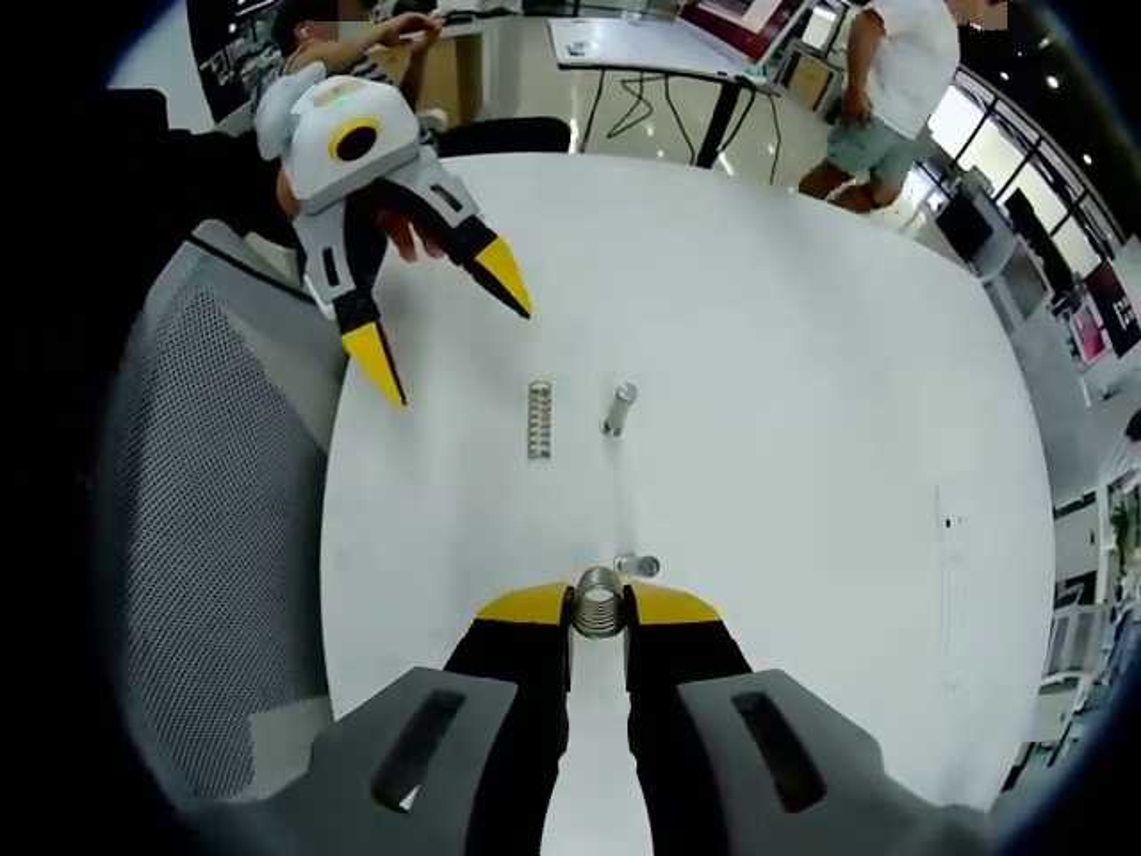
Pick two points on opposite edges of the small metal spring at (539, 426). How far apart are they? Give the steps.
Real span ≈ 5.5 cm
Edge pixels: (538, 459), (541, 382)
Apparent span = √((541 - 538)² + (459 - 382)²) = 77 px
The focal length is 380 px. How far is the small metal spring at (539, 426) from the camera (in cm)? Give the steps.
Distance from the camera = focal length · real span / apparent span = 380 · 5.5 / 77 = 27.1 cm
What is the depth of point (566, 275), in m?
0.311
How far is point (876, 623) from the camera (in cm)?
21.7
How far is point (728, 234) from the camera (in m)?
0.360
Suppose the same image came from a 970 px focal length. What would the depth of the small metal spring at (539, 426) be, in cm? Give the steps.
Distance from the camera = focal length · real span / apparent span = 970 · 5.5 / 77 = 69.3 cm
